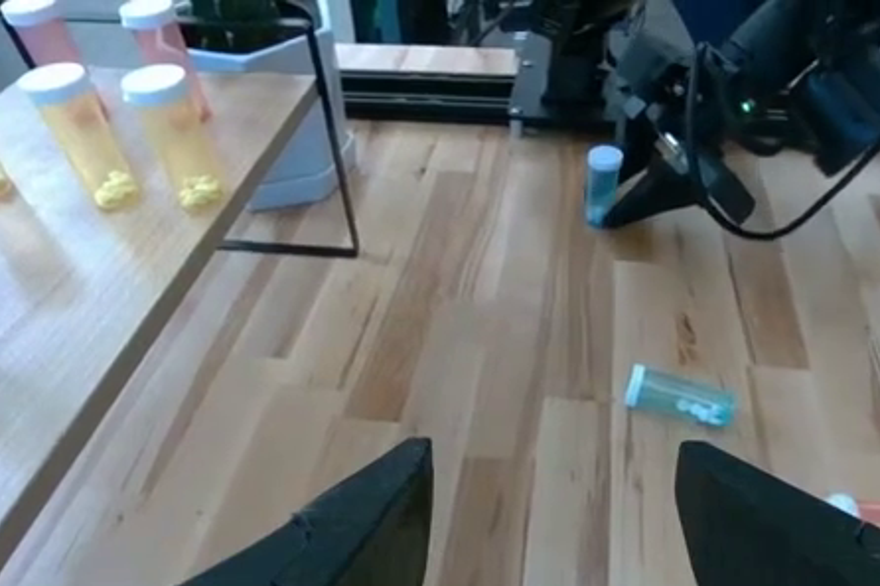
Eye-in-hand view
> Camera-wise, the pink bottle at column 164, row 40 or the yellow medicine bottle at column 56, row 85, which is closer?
The yellow medicine bottle is in front.
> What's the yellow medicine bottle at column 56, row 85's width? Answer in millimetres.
About 23 mm, judging by the image.
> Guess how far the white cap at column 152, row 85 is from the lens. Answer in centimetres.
27.0 cm from the camera.
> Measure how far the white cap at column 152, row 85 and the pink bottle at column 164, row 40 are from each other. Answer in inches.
roughly 3.5 in
